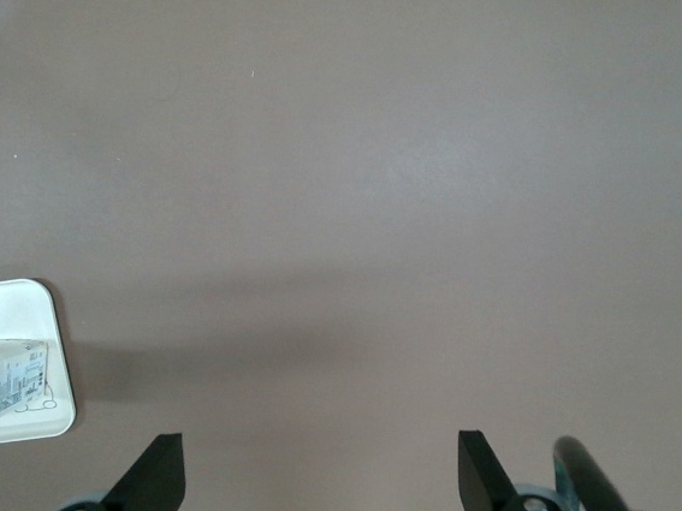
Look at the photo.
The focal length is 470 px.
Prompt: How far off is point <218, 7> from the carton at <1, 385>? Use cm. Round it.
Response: approx. 53 cm

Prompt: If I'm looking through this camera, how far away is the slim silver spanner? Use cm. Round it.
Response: slim silver spanner not found

